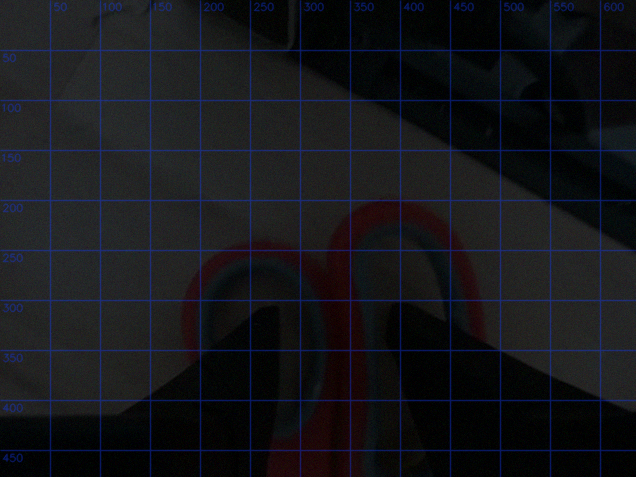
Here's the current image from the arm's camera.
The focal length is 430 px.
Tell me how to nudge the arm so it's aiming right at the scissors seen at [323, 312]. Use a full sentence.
The alignment correction needed for the scissors seen at [323, 312] in the end effector's frame is 0.5cm left and 1.5cm up.
